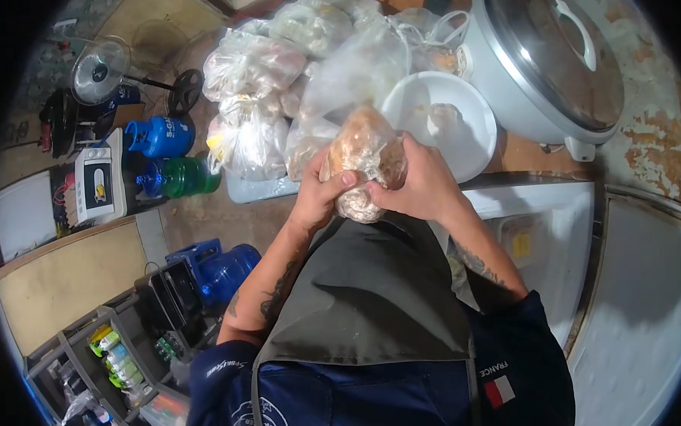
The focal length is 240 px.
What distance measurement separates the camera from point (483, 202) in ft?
1.712

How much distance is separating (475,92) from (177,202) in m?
2.124

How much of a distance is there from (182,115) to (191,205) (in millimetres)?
755

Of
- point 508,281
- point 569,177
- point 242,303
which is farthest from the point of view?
point 569,177

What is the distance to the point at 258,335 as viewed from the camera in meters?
0.290

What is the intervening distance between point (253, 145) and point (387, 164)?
35.4 centimetres

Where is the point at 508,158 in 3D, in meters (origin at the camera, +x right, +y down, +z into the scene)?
(0.460, -0.160, 0.517)

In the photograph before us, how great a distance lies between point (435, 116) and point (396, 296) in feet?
1.449

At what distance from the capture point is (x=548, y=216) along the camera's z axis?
0.598 metres

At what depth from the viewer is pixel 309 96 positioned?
0.528m

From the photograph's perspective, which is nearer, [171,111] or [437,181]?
[437,181]

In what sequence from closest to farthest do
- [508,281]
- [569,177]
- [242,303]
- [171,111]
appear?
[508,281]
[242,303]
[569,177]
[171,111]

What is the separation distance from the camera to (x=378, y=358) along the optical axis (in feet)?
0.561

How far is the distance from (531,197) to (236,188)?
86.3 cm

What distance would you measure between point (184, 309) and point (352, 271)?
136.0 centimetres

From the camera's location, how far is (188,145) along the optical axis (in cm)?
158.0

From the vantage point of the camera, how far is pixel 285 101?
51.8cm

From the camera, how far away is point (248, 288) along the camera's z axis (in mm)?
327

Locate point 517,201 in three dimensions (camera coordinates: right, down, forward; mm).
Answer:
(542, -43, 577)

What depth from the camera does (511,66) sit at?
273mm

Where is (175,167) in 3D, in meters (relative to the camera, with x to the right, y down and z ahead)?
(-1.000, -0.290, 1.150)
